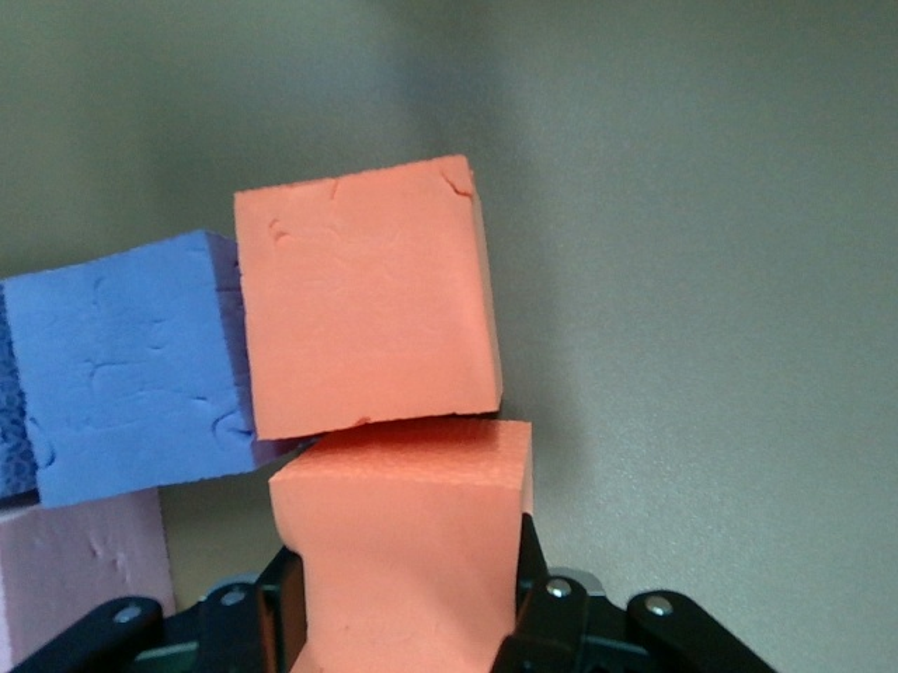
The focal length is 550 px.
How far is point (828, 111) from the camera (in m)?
0.171
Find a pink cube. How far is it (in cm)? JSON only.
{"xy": [79, 567], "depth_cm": 16.0}
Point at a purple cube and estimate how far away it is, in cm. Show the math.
Location: (135, 363)
Edges: (99, 259), (157, 485)
Size in pixels = √((157 - 99)² + (485 - 259)²) = 233 px
Actual size ≈ 5.9 cm
Depth = focal length × actual size / size in pixels = 550 × 5.9 / 233 = 13.9 cm
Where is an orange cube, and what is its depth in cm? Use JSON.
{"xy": [407, 548], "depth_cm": 12.0}
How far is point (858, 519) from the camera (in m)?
0.169
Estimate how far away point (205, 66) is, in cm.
19.7
